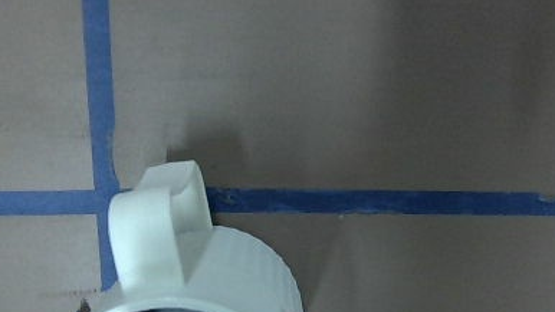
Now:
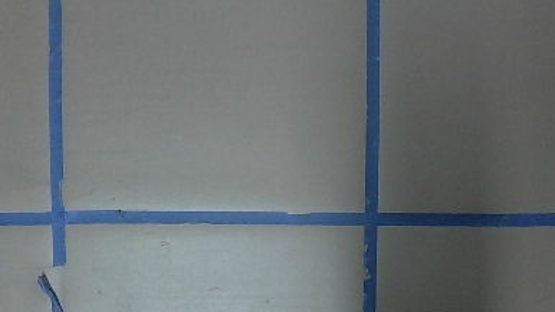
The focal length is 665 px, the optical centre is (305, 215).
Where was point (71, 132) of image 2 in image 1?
[127, 29]
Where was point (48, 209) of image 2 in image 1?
[85, 185]
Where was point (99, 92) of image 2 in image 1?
out of view
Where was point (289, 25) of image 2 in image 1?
out of view
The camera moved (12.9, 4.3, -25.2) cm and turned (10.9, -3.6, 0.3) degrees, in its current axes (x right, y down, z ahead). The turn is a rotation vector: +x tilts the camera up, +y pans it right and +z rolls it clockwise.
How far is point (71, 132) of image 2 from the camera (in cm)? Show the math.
Match in image 1: (127, 29)
Lens distortion: small
With the camera's turn undone = (127, 29) rotated by (-10.9, 3.6, -0.3) degrees = (176, 162)
Disparity in x = 176 - 71 = 105 px
Pixels from centre = 176 - 305 = -129 px
Depth = (focal length × move right - pixels from centre × move ahead) / disparity = (665 × 12.9 - (-129) × (-25.2)) / 105 = (8578.5 - 3250.8) / 105 = 5327.7 / 105 = 50.7 cm
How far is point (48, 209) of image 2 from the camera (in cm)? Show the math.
Match in image 1: (85, 185)
Lens distortion: small
With the camera's turn undone = (85, 185) rotated by (-10.9, 3.6, -0.3) degrees = (129, 313)
Disparity in y = 313 - 209 = 104 px
Pixels from centre = 313 - 215 = 98 px
Depth = (focal length × move down - pixels from centre × move ahead) / disparity = (665 × 4.3 - 98 × (-25.2)) / 104 = (2859.5 - (-2469.6)) / 104 = 5329.1 / 104 = 51.2 cm
